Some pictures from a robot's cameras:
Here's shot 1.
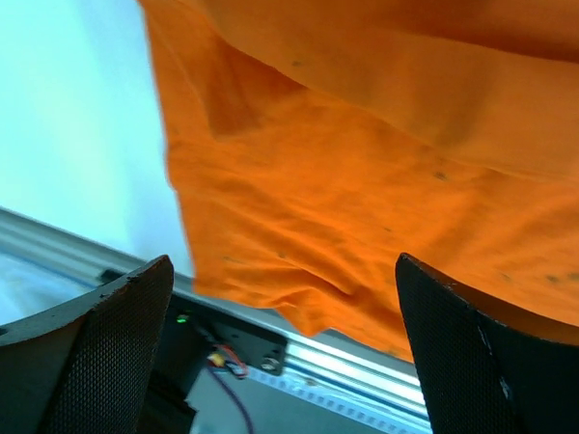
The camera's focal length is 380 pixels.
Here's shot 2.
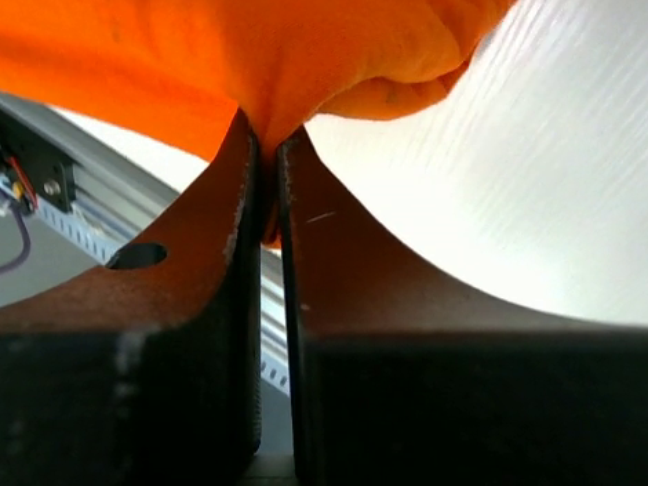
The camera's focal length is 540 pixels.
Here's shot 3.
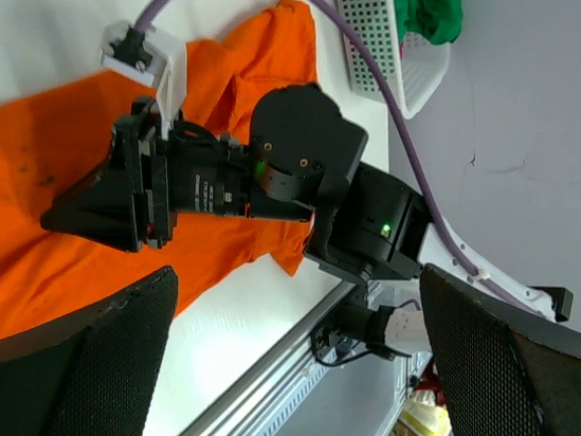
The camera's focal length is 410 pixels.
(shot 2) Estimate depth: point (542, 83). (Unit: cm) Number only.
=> 22.9
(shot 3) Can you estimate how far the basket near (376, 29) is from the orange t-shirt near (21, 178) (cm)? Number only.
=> 48.5
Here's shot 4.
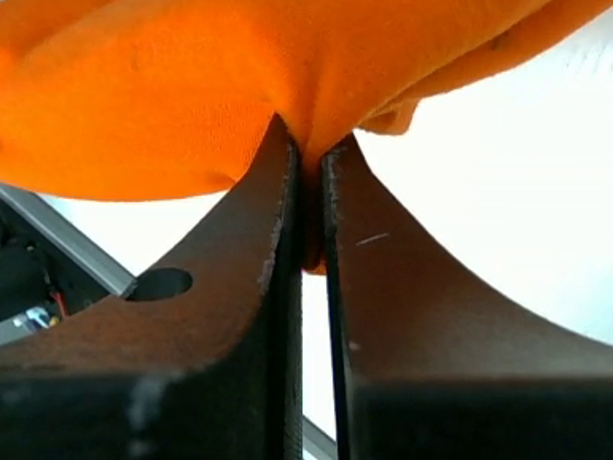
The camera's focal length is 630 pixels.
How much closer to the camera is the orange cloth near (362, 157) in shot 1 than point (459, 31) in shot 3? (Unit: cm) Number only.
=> 52.4
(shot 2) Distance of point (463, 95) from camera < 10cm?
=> no
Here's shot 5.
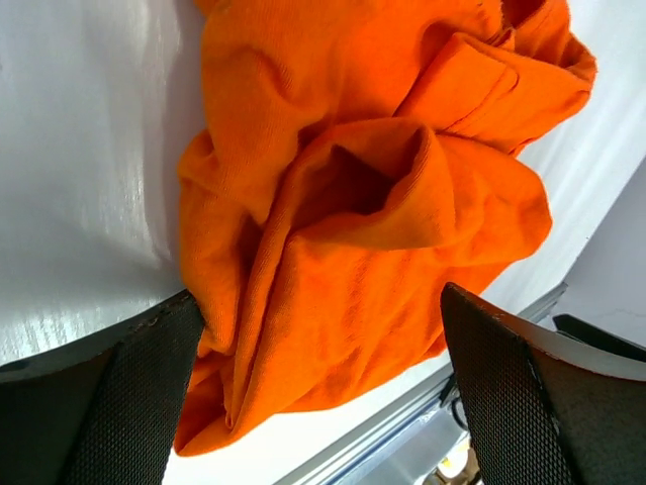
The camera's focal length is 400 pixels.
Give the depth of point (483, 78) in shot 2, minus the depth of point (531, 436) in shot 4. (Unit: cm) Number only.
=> 20.4
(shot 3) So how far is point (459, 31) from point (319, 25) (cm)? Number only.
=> 28.0
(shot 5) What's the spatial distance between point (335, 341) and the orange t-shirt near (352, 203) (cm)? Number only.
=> 7.4
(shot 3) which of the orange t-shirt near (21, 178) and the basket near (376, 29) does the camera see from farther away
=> basket
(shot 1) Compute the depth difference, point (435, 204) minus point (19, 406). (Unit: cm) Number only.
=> 12.3
